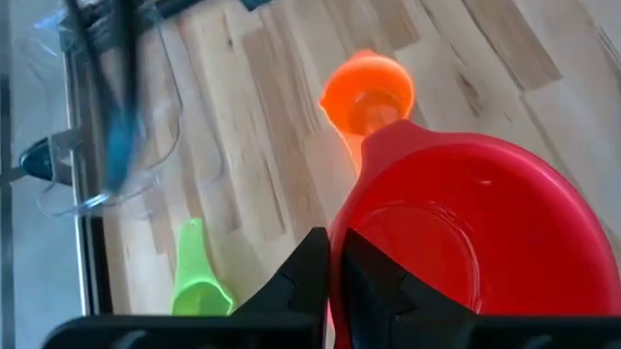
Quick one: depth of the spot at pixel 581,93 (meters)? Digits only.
0.336
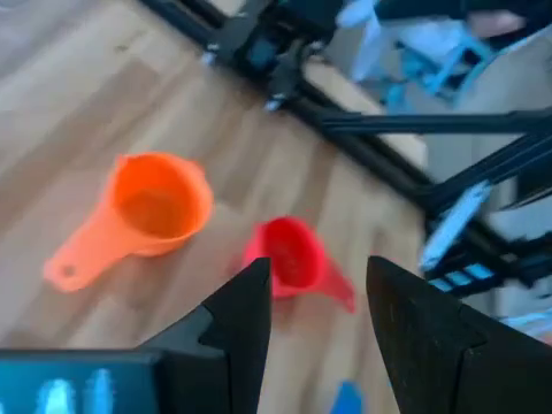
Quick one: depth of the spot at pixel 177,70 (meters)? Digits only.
0.473
